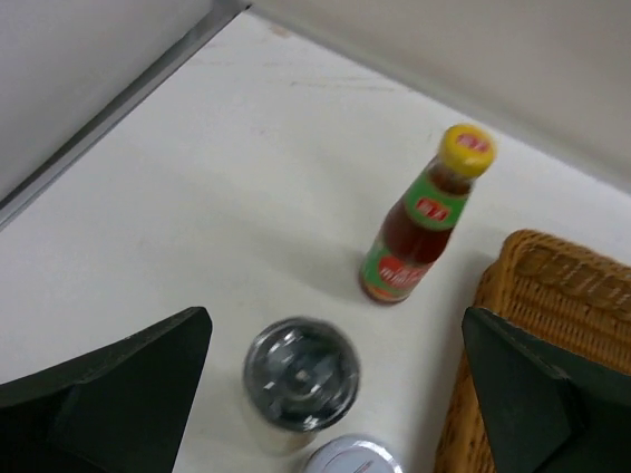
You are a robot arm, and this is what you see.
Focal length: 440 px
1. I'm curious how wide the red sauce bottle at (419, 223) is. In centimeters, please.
4.1 cm
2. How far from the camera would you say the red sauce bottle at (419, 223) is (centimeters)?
30.2 cm
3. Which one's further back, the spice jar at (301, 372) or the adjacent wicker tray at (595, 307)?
The adjacent wicker tray
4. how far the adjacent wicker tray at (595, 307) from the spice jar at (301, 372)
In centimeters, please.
35.1 cm
